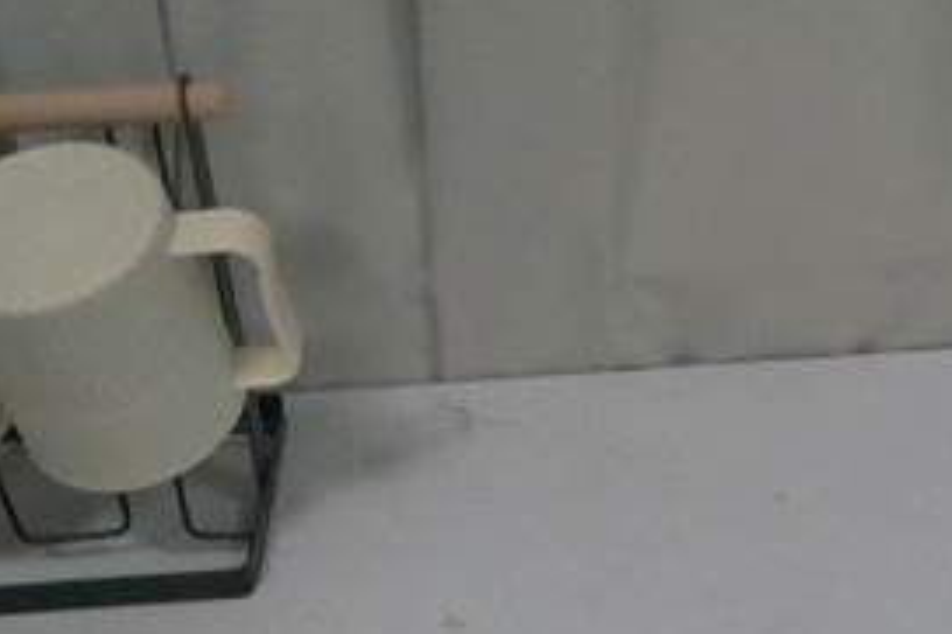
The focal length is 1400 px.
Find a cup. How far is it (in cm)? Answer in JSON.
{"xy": [64, 267], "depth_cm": 42.6}
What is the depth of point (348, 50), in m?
0.542
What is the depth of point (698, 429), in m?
0.623
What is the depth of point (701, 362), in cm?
67.0
